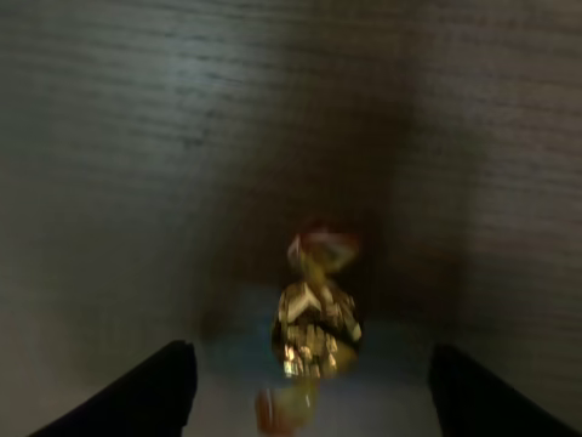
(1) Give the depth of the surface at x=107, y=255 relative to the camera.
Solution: 10.0 cm
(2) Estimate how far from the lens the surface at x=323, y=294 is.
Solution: 8.9 cm
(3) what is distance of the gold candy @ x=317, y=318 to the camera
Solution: 8.8 cm
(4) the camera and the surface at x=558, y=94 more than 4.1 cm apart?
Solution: Yes
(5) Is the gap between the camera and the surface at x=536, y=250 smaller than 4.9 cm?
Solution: No
